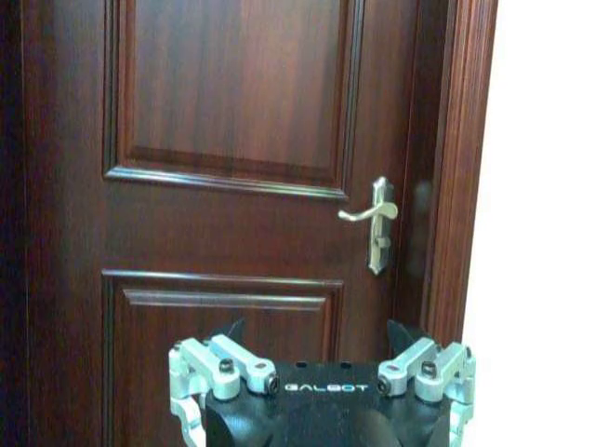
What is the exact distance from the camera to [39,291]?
0.51m

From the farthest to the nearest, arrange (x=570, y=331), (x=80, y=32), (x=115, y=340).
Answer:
(x=570, y=331) → (x=115, y=340) → (x=80, y=32)

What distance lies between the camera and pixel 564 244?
0.58 metres

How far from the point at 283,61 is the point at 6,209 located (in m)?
0.47

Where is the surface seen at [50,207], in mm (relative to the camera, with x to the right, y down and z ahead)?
(-420, -22, 502)

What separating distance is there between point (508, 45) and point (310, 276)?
0.47m

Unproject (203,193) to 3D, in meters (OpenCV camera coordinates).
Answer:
(-0.179, -0.044, 0.547)

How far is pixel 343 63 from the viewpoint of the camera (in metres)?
0.58

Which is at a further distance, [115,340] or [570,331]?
[570,331]

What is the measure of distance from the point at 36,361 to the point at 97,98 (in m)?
0.35

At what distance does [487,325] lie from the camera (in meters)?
0.56

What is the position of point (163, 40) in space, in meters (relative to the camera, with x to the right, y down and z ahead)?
(-0.238, -0.237, 0.517)

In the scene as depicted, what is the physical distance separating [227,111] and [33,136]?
0.31m

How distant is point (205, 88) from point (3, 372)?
0.46m

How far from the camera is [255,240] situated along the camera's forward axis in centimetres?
57.0

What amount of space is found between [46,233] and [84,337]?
0.484 feet

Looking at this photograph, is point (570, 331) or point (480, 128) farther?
point (570, 331)

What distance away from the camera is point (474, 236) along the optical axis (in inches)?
21.55

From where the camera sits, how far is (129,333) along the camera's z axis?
54.4cm

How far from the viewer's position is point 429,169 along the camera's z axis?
543mm

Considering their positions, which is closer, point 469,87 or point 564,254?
point 469,87

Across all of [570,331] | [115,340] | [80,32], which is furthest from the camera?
[570,331]

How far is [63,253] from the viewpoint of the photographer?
20.17 inches
